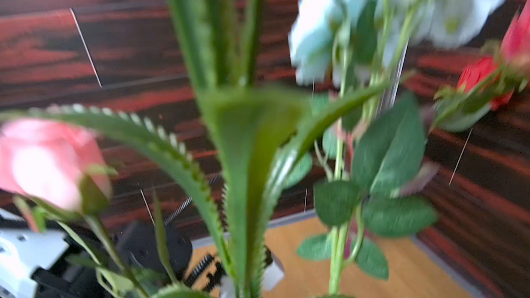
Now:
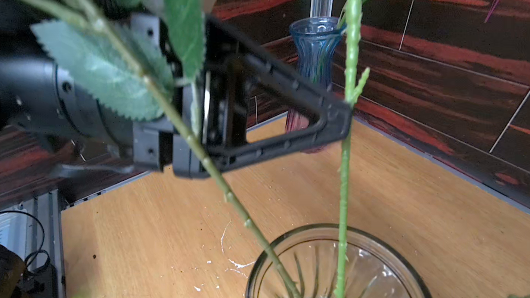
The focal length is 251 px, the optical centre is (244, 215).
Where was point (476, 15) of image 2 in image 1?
[527, 183]
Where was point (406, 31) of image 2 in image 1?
[456, 170]
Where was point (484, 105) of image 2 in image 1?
out of view
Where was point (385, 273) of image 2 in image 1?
out of view
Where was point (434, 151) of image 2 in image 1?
[484, 289]
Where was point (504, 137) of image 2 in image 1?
out of view
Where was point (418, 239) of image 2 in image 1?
out of view
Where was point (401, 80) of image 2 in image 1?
[450, 211]
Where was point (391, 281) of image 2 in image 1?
out of view
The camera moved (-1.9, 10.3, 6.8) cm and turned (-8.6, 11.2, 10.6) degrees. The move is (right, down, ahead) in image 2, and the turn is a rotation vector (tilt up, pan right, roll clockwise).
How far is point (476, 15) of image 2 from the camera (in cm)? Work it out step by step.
In image 1: (527, 183)
Lens distortion: small, but non-square pixels can throw off triangulation
Depth by eye ≈ 39.6 cm
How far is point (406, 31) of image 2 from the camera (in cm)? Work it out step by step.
In image 1: (456, 170)
Lens distortion: small, but non-square pixels can throw off triangulation
Depth by eye ≈ 49.1 cm
